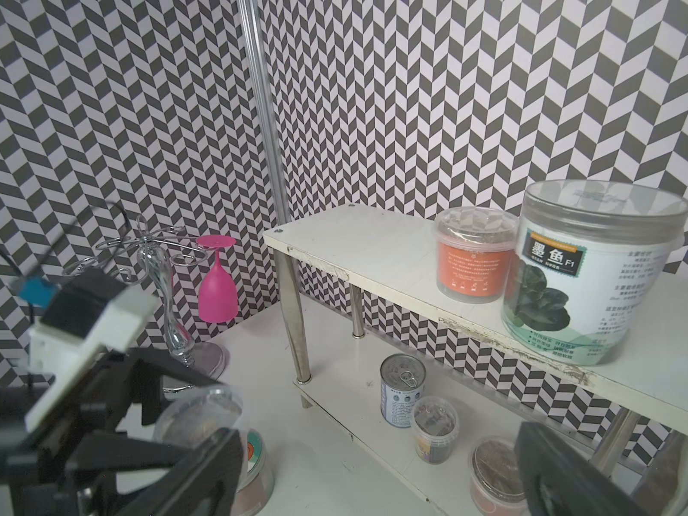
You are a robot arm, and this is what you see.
### In this photo, does point (546, 35) lie less than 8 in from the point the shot was taken from? (yes/no)
no

### Point (260, 102) vs point (198, 242), which is nearer the lens?
point (198, 242)

### Camera-wise, point (368, 201) or point (668, 304), which is closer?
point (668, 304)

### What's the distance from my viewpoint to point (574, 316) in inches? A rough figure will do.
7 in

### How far does point (363, 156) lie from the point of view of this shot in inches? A rough figure will do.
24 in

